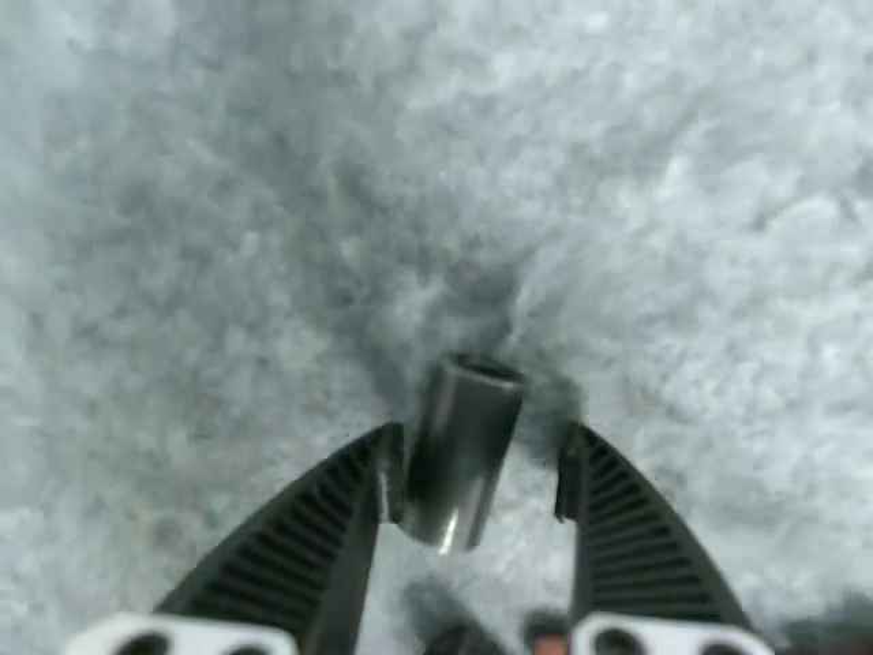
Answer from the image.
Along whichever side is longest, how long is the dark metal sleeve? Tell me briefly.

Somewhere around 3.9 cm.

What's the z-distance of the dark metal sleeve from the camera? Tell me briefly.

Roughly 11.7 cm from the viewpoint.

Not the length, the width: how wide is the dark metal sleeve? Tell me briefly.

I'd say 1.8 cm.

